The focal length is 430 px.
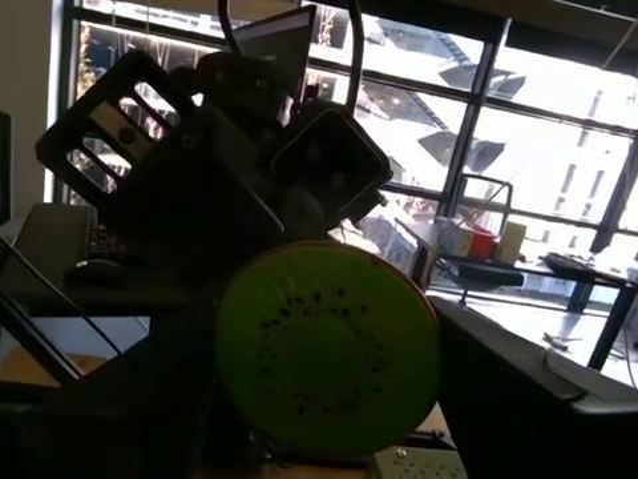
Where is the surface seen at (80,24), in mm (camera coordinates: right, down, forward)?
(-1727, -1555, 2957)

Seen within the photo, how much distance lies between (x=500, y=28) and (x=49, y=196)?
3616 millimetres

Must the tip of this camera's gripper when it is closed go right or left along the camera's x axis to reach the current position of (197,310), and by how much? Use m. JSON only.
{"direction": "left", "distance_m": 0.029}

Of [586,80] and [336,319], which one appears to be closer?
[336,319]

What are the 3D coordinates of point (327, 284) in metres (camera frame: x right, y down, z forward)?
(0.002, 0.009, 0.090)

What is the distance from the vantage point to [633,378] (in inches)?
121.09

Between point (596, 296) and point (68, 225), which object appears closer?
point (68, 225)

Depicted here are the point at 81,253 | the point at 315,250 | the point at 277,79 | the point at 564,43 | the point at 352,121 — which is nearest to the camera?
the point at 315,250

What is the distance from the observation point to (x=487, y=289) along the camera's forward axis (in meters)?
3.037

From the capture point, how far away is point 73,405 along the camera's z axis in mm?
53

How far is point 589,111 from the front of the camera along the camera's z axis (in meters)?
3.627

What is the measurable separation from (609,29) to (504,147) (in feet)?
3.535

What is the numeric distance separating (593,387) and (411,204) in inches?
145.69

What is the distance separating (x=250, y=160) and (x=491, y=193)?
11.730 feet

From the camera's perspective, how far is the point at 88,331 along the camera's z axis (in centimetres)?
73.6

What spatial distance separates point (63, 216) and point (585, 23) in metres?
3.801

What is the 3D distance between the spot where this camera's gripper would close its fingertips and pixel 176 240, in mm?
76

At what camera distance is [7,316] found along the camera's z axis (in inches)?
18.46

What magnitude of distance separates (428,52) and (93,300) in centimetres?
333.5

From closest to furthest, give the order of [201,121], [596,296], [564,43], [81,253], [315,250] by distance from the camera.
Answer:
[315,250] → [201,121] → [81,253] → [564,43] → [596,296]

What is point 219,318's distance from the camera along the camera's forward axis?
0.299 ft

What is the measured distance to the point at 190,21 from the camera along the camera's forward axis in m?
3.049

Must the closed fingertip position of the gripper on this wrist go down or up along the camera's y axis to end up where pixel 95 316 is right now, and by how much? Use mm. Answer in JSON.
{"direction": "down", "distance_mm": 119}

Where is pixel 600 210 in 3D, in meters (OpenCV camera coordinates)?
(2.386, -0.244, 3.842)

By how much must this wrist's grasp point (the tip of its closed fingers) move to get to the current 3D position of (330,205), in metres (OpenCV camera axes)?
(0.004, -0.036, 0.112)

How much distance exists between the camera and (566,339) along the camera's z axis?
3.392 m

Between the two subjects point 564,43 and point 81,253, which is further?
point 564,43
